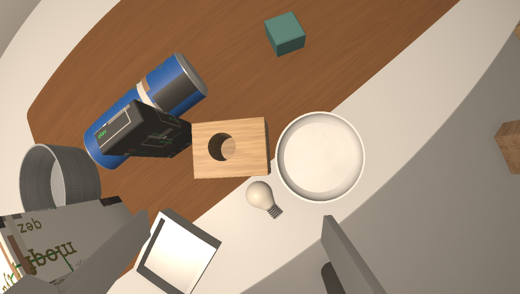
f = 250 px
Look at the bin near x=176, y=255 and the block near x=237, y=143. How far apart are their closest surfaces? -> 54 millimeters.
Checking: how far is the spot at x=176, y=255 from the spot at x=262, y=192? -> 120 millimeters.
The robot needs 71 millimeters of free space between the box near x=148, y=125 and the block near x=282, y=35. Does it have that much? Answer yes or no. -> Yes.
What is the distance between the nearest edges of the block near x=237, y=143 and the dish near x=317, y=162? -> 5 millimeters.
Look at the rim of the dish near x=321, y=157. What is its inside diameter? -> 79 millimeters.
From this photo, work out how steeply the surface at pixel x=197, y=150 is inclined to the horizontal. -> 0 degrees.
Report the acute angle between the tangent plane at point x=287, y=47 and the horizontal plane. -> 90 degrees.
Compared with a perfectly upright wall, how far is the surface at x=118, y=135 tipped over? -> 89 degrees.
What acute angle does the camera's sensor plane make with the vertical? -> 84 degrees.
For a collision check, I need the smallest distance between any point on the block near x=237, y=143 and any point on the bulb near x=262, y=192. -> 7 millimeters.
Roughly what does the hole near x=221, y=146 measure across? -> 23 millimeters.
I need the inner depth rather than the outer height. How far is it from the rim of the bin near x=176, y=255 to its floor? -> 18 millimeters.
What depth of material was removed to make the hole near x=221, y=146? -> 44 millimeters.
